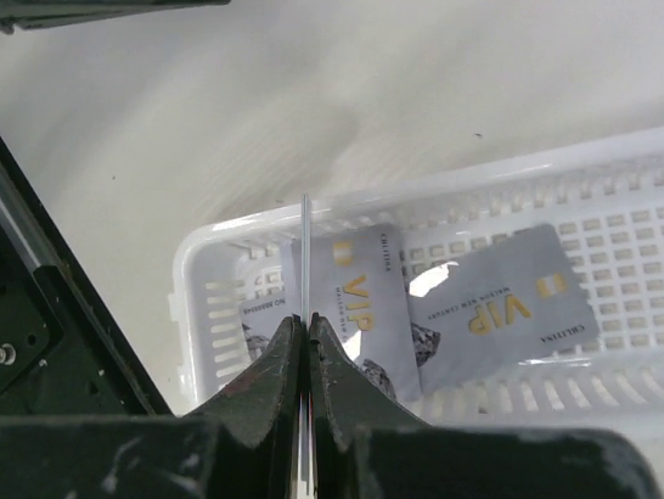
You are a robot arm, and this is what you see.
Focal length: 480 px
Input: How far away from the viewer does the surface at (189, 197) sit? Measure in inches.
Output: The surface at (189, 197) appears at a camera distance of 10.7 inches.
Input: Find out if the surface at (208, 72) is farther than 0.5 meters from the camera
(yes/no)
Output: No
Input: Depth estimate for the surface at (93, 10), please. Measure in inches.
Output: The surface at (93, 10) appears at a camera distance of 6.1 inches.
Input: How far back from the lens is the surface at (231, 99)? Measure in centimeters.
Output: The range from the camera to the surface at (231, 99) is 26.7 centimeters.
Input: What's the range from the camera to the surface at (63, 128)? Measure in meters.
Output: From the lens, the surface at (63, 128) is about 0.302 meters away.
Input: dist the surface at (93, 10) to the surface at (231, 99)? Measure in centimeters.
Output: The vector from the surface at (93, 10) to the surface at (231, 99) has a length of 11.4 centimeters.
